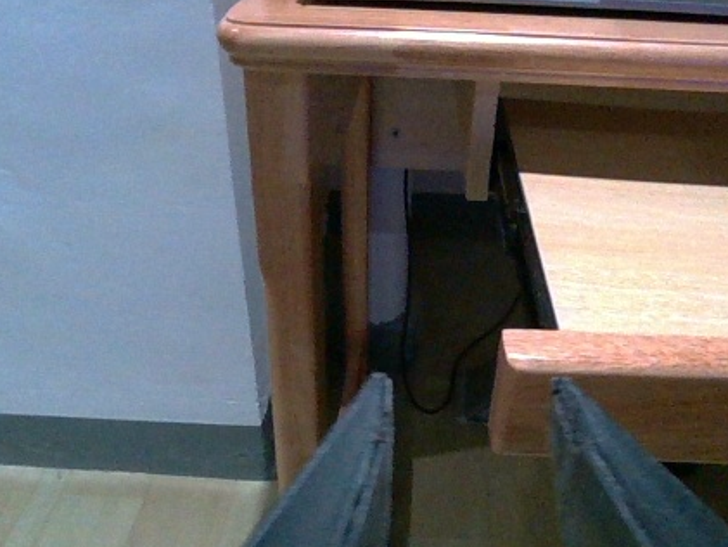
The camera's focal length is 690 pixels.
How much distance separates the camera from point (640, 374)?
Close to 224 mm.
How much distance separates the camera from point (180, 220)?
Close to 780 mm.
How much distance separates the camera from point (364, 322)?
Close to 1091 mm.
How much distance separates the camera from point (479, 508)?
Close to 973 mm.
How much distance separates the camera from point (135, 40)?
Close to 673 mm.
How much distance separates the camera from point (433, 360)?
Close to 1237 mm.
